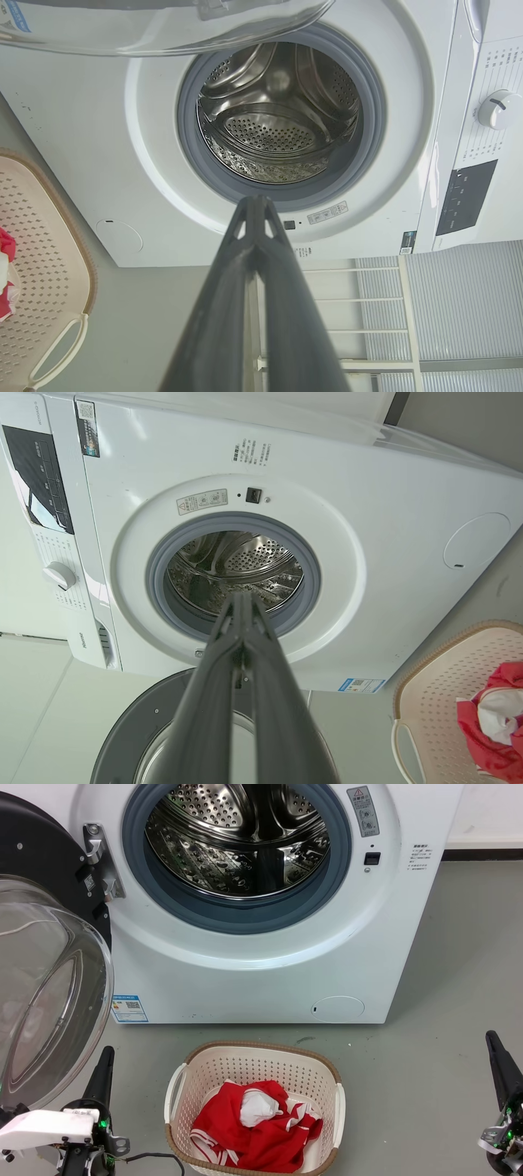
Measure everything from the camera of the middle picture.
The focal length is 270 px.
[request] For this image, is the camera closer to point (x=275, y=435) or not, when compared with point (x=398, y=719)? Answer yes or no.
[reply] yes
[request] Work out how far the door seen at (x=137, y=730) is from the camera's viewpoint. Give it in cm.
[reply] 53.3 centimeters
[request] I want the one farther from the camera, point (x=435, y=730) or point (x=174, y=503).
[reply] point (x=435, y=730)
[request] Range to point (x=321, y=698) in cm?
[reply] 120.5 centimeters
